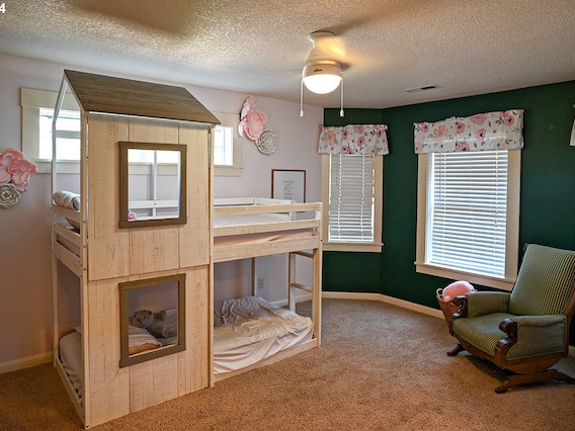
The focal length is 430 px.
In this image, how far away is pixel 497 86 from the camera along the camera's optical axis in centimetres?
395

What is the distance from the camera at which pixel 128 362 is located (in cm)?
264

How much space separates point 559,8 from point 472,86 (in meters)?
1.76

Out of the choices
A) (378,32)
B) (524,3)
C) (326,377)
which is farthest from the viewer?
(326,377)

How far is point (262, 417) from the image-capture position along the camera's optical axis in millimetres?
2662

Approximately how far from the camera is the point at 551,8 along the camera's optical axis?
7.36ft

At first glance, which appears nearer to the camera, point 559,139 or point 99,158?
point 99,158

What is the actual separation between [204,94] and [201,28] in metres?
1.64

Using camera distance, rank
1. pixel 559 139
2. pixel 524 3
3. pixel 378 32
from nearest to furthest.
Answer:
pixel 524 3 → pixel 378 32 → pixel 559 139

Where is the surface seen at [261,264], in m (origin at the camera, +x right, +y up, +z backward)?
(-0.28, -0.53, -4.68)

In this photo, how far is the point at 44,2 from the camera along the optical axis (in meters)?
2.19

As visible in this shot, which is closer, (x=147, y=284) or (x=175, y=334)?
(x=147, y=284)

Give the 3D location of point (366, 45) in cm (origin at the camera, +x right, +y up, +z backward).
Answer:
(52, 111, -283)

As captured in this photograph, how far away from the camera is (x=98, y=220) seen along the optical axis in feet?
8.19

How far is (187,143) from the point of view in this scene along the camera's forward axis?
2.81 m

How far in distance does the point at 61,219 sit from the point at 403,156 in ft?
11.6

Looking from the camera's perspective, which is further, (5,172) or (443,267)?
(443,267)

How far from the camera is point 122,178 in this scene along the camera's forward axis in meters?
2.55

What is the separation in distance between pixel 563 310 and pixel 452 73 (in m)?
1.99

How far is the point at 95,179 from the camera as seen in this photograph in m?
2.47

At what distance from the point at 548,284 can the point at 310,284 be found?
2.54m

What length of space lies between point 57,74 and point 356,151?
10.3ft

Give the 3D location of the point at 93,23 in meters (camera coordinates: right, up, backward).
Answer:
(-1.11, 1.10, -2.48)
